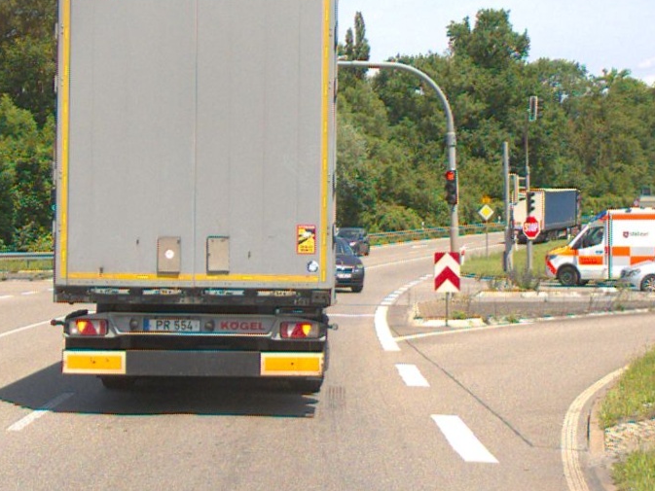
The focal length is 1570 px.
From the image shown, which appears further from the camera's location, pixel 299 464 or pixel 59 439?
pixel 59 439

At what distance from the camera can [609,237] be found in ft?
184

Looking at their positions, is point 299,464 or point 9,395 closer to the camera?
point 299,464

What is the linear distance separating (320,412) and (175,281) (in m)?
1.81

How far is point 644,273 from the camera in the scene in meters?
49.8

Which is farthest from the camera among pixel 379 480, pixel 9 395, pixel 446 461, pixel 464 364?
pixel 464 364

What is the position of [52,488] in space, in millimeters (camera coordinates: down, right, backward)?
(1489, -1770, -10007)

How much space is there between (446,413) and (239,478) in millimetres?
4490

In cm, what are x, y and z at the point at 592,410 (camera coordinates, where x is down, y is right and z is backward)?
(150, 252, -1507)

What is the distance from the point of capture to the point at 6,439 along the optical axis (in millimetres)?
12313

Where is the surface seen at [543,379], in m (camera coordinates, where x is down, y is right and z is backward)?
(1.51, 2.56, -18.71)

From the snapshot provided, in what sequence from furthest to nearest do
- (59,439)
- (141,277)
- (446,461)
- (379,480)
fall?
(141,277) > (59,439) > (446,461) > (379,480)

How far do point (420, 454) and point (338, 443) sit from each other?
1904 millimetres

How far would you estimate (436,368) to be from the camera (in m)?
20.1

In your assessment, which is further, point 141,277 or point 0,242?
point 0,242

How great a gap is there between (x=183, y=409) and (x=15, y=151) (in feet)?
200

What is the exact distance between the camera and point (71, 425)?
44.3 feet

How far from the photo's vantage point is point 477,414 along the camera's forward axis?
14.8 m

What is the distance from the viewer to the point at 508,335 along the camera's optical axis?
27502mm

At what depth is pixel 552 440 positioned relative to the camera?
13.0 m

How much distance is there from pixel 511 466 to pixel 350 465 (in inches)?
45.7

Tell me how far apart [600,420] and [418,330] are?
49.1 feet

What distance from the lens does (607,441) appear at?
12804 millimetres
